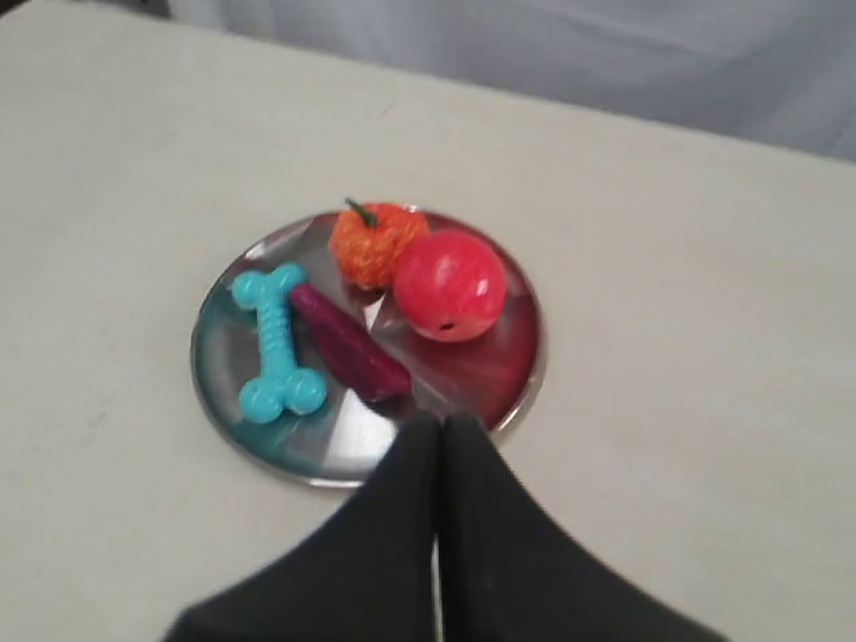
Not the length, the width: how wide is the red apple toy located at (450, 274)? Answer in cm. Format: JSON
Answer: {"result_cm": 8.0}
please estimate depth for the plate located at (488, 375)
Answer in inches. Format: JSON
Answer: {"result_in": 18.5}
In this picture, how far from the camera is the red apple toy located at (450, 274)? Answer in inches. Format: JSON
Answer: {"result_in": 17.7}
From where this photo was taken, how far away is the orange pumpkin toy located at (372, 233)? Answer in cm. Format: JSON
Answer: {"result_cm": 50.9}
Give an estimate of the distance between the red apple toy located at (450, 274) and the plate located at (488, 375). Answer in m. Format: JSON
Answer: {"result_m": 0.080}
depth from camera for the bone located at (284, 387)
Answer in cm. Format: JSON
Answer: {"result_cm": 45.3}
